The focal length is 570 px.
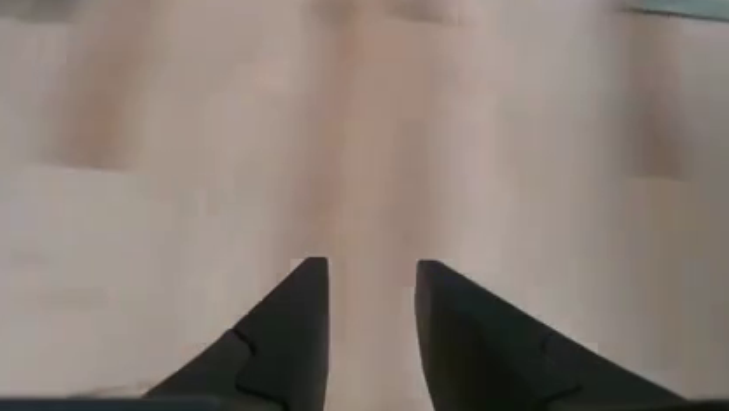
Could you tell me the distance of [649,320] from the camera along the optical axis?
288 millimetres

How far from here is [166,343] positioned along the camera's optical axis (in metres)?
0.257

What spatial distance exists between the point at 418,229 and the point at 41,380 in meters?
0.190

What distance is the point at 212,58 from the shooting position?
308 millimetres

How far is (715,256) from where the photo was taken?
0.993 feet

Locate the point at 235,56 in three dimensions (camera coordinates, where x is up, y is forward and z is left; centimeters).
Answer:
(8.3, 31.0, 7.3)

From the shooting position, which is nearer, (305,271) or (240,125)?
(305,271)

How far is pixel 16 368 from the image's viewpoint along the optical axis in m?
0.246

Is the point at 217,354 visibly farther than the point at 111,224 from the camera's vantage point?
No

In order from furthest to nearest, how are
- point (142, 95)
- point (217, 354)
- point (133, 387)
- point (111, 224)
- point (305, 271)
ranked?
point (142, 95) → point (111, 224) → point (133, 387) → point (305, 271) → point (217, 354)

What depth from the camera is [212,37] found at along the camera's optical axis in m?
0.313

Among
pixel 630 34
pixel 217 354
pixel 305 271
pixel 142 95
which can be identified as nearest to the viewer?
pixel 217 354

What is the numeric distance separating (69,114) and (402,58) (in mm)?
185

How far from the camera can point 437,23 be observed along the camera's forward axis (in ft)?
1.088

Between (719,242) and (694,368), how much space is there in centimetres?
6.8

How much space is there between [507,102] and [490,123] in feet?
0.057

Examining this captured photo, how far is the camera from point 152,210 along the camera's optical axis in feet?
0.907

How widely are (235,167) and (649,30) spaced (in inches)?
10.11

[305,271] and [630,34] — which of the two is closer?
[305,271]

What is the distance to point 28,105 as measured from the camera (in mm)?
287

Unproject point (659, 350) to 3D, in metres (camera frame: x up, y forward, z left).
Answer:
(-0.069, 0.283, -0.140)

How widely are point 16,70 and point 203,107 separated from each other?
10.6 centimetres

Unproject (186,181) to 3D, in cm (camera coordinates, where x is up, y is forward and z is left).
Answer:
(1.3, 28.3, 9.2)
